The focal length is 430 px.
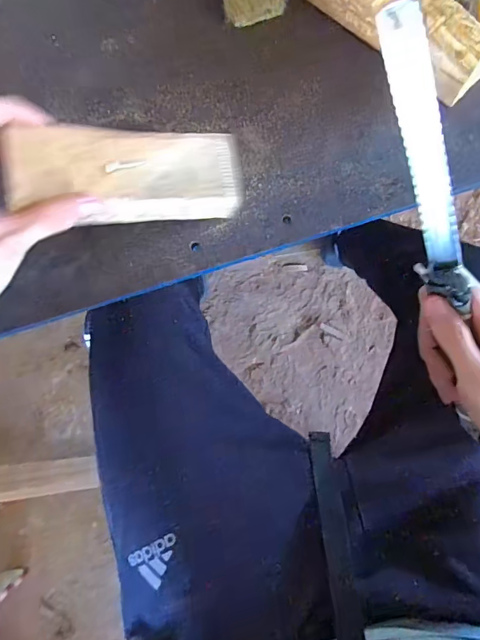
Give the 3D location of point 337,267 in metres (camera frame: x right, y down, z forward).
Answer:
(0.247, -0.136, 1.052)

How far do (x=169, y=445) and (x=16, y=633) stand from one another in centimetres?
79.9

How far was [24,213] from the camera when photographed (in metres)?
0.250

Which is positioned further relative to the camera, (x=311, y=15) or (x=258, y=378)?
(x=258, y=378)

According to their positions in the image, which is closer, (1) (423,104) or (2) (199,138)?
(1) (423,104)

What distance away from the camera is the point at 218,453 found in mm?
480

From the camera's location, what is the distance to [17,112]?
255mm

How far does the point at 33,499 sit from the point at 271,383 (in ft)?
1.809

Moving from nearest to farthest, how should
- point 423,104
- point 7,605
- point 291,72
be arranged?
point 423,104
point 291,72
point 7,605

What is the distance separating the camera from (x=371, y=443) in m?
0.510

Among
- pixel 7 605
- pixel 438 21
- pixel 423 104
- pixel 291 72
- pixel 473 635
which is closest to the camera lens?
pixel 423 104

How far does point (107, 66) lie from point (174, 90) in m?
0.062

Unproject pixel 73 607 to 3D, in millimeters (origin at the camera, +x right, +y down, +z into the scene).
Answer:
(-328, 571, 1048)

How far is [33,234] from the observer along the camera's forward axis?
10.06 inches

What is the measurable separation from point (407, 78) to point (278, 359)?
0.868m

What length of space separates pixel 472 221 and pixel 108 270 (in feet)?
3.365

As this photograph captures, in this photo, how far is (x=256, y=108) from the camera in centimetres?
32.3

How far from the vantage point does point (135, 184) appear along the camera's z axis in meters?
0.266

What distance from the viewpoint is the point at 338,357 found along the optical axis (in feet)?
3.377

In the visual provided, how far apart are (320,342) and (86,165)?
83.9cm

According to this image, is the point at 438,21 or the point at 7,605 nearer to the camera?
the point at 438,21

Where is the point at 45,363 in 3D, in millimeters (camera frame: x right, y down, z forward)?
(-425, 83, 1048)

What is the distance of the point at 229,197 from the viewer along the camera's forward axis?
0.931 feet
